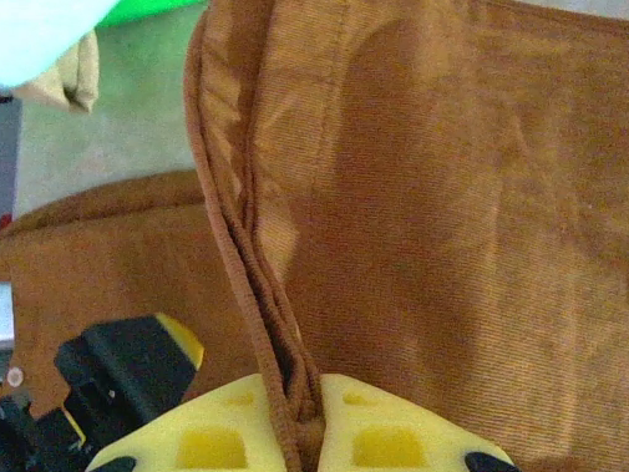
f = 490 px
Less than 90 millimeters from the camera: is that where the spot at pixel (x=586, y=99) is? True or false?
false

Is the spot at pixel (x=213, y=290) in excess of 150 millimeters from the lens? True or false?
true

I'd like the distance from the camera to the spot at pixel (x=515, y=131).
I'd estimate 201 millimeters.

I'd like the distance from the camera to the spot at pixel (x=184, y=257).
Approximately 315 millimeters.

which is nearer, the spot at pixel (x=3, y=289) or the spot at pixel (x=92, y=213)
The spot at pixel (x=3, y=289).

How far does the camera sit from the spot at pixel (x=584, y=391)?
Somewhere near 176 millimeters.

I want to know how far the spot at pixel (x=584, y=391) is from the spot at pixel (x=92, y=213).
The distance is about 335 millimeters.

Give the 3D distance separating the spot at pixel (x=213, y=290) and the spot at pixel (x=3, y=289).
About 117 millimeters, straight-line.

